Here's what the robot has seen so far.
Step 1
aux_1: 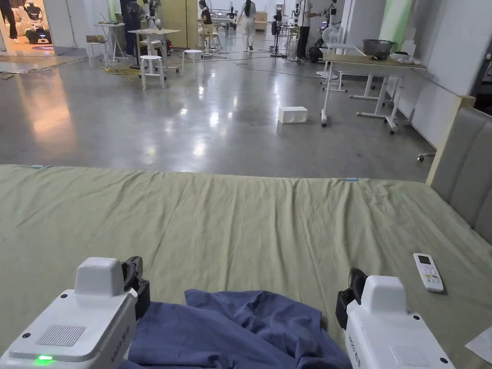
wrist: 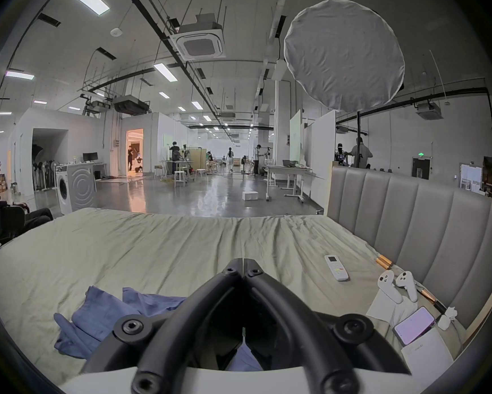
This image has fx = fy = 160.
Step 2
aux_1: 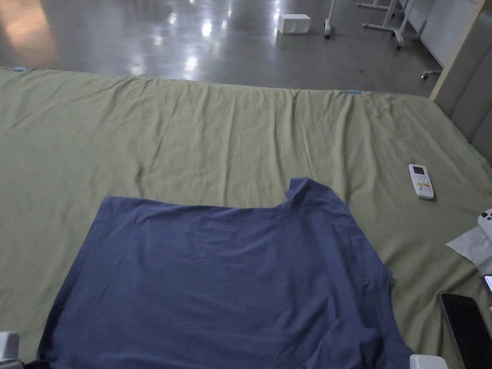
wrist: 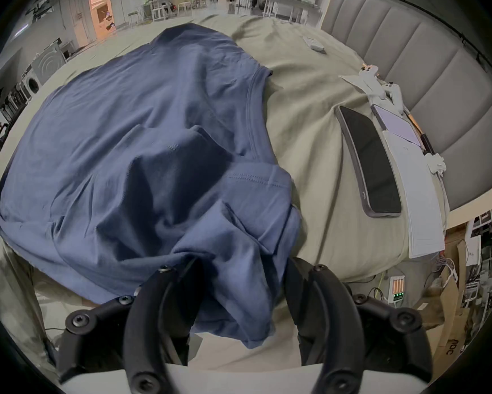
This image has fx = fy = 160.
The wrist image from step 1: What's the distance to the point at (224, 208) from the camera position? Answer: 2.80 metres
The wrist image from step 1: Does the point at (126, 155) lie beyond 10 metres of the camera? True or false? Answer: False
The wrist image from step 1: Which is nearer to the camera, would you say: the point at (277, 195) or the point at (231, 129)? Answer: The point at (277, 195)
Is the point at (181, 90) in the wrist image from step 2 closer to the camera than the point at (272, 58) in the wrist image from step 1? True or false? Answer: True
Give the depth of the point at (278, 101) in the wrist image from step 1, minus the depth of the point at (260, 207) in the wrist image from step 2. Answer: 5.21 metres
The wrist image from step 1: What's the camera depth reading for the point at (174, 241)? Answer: 0.66 metres
